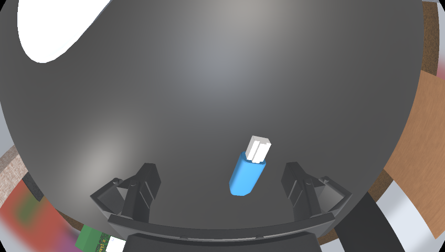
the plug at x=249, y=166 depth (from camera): 4 inches.
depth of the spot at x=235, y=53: 3 inches.
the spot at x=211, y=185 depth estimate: 5 inches.
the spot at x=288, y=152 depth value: 4 inches.
